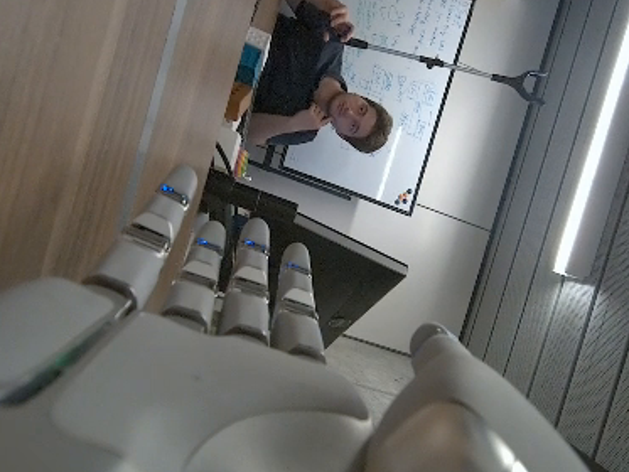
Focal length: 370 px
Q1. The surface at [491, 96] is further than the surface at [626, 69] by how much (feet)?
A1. About 2.4 feet

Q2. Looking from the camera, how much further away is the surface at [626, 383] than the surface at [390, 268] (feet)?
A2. About 1.8 feet

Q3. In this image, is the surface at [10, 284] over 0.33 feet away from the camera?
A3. Yes

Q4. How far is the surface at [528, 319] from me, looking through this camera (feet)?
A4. About 6.3 feet

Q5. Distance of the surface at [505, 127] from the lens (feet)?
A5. About 7.8 feet

